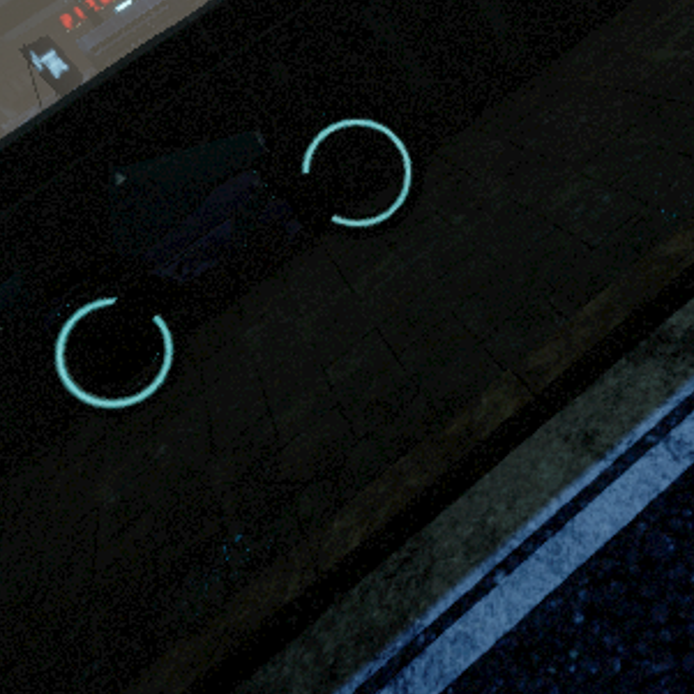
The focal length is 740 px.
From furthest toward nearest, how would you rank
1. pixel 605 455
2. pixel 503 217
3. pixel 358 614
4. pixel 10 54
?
pixel 10 54, pixel 503 217, pixel 358 614, pixel 605 455

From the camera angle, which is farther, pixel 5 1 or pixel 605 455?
pixel 5 1

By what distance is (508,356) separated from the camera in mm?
3826

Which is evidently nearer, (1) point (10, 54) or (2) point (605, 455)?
(2) point (605, 455)

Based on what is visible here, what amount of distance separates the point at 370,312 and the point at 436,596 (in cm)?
222

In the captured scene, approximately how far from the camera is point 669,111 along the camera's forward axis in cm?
445

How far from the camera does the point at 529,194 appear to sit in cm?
481

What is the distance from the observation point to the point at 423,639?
3051mm

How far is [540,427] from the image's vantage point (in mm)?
3404

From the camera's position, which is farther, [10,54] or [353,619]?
[10,54]

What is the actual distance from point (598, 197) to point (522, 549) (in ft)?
7.45

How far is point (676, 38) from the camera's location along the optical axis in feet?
16.7

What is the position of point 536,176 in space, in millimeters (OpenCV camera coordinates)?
(1324, -1186, 4925)

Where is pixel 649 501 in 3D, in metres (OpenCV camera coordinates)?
(1.13, 0.57, 2.78)

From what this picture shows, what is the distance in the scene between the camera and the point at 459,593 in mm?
3075

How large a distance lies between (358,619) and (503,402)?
3.59 ft

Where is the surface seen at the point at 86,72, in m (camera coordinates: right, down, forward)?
(-17.21, -18.48, 49.90)

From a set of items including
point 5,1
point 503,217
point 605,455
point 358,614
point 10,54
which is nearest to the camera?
point 605,455

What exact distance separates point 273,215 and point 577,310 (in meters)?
2.68

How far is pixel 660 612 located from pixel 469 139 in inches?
173

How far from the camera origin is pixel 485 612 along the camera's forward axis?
295 cm

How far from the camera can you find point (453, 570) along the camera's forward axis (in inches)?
125

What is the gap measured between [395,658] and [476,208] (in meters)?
3.02
